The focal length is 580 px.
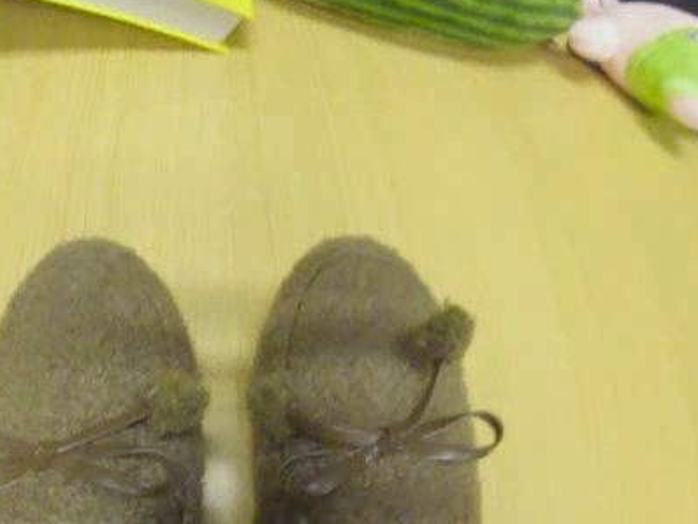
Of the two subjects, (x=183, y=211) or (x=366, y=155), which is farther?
(x=366, y=155)

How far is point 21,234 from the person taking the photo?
0.874 ft

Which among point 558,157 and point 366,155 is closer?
point 366,155

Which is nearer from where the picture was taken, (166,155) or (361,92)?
(166,155)

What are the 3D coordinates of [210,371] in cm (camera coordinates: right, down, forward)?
(-6.2, 5.7, 25.0)

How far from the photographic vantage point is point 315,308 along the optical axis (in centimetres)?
20.3

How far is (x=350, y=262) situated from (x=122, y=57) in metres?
0.272

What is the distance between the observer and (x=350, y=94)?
39.4 centimetres

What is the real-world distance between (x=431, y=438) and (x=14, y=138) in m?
0.303

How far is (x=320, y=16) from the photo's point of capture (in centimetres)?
45.6

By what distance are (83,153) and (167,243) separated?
0.090 meters

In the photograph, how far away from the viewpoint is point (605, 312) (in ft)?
1.122

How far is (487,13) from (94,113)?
303mm

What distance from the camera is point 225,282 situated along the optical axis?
279 millimetres

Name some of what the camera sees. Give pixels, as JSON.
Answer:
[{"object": "small pink-and-green toy", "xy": [670, 64]}]

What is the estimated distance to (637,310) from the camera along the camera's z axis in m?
0.354

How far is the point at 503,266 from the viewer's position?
336 millimetres

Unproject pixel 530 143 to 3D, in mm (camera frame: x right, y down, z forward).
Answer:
(143, -106, 418)
